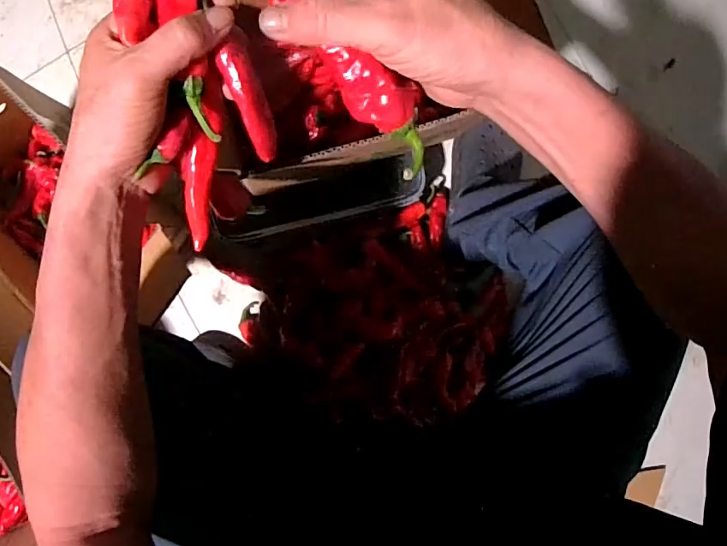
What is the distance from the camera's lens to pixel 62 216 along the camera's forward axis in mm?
249

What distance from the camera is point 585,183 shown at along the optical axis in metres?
0.27

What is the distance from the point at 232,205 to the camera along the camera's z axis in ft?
1.10

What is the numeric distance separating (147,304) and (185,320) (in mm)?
272

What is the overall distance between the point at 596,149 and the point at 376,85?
123 millimetres

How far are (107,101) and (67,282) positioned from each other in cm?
10.4

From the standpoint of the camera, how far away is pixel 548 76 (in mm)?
236

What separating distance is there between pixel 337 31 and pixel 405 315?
503 mm

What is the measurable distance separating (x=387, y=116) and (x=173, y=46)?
0.11 metres

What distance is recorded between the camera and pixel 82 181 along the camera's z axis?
245 millimetres

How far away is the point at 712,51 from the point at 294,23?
3.356 ft

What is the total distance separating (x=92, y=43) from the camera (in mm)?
239

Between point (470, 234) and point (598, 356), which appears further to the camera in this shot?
point (470, 234)

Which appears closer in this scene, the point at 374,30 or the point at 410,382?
the point at 374,30

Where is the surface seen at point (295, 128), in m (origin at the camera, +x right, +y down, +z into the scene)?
(-0.076, -0.161, 0.569)

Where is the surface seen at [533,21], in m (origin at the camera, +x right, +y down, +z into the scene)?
(0.158, -0.221, 0.419)

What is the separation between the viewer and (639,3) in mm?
817

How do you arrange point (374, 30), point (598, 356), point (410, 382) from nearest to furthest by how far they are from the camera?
1. point (374, 30)
2. point (598, 356)
3. point (410, 382)

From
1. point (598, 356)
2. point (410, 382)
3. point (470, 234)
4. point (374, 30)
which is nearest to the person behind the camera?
point (374, 30)

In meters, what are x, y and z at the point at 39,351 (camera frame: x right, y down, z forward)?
(-0.188, 0.053, 0.265)

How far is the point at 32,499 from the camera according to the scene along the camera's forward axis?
0.868 feet

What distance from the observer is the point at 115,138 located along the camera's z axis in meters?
0.24
